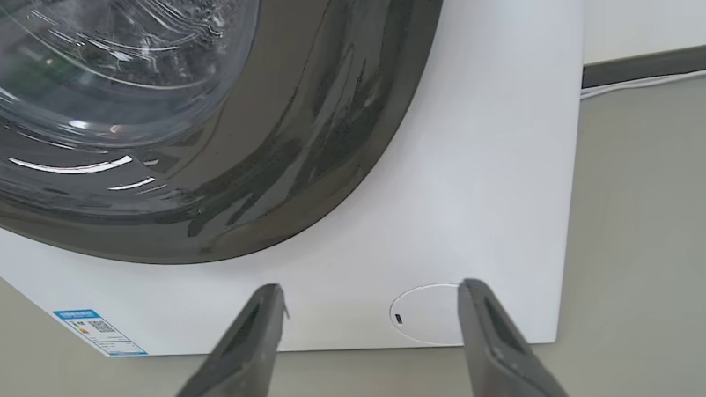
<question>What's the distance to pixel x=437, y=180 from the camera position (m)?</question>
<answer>0.328 m.</answer>
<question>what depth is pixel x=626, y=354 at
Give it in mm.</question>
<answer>422 mm.</answer>
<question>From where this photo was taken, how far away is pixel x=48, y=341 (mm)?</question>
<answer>709 mm.</answer>
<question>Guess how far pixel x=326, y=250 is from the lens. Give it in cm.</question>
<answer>38.2 cm.</answer>
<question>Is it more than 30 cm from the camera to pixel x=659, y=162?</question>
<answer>Yes.</answer>
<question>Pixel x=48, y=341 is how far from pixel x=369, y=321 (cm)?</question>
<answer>60.5 cm.</answer>
